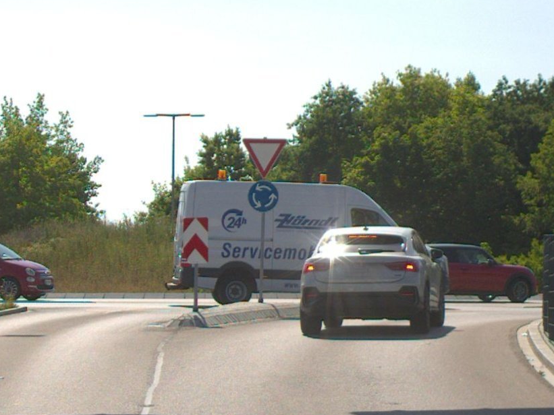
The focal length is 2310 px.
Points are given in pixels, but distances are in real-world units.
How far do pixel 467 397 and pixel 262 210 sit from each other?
27.7 metres

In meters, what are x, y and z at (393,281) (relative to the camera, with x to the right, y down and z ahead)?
(1.62, 1.03, 32.33)

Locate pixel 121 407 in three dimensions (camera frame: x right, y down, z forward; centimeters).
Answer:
(-135, 173, 2006)

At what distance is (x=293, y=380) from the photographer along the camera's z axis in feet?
76.3

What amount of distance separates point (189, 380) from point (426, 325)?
9610 millimetres

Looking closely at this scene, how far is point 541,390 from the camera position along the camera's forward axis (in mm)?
21457

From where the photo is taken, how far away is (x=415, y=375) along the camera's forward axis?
77.8 ft

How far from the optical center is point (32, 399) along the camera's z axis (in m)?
21.0

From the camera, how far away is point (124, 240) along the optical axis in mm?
68552

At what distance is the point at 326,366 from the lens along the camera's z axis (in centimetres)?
2527

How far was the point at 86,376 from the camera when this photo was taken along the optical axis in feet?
78.7

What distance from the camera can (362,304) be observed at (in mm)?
32537

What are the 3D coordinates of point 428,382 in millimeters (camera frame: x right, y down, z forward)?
(1509, 1732, 23014)

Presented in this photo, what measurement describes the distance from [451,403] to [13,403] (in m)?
3.86

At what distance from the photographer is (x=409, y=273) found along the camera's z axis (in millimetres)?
32368

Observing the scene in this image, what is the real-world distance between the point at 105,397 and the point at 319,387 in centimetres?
227
